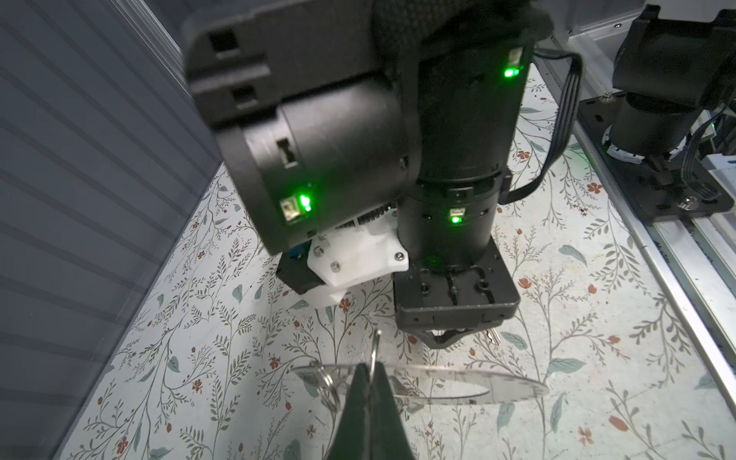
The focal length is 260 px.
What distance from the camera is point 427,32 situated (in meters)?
0.072

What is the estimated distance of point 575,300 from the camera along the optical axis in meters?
0.251

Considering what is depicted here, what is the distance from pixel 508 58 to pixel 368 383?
0.363 feet

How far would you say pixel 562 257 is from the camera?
0.904 ft

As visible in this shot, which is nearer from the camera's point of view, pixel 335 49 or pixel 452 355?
pixel 335 49

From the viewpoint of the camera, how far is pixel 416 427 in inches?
9.36

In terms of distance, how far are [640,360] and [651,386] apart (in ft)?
0.058

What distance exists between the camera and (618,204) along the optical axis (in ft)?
0.945

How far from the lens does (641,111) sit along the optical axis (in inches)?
10.43

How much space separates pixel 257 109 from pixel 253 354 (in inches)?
13.30

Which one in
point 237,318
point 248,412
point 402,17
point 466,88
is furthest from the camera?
point 237,318

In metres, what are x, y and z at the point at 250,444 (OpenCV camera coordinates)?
(-0.126, 0.213, 0.275)

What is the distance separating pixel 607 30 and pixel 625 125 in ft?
0.993

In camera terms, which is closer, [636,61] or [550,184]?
[636,61]

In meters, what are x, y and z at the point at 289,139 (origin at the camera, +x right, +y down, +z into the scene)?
(-0.022, -0.024, 0.074)

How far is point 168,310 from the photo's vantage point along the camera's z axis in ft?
1.394

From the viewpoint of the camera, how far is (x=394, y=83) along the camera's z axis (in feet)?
0.261
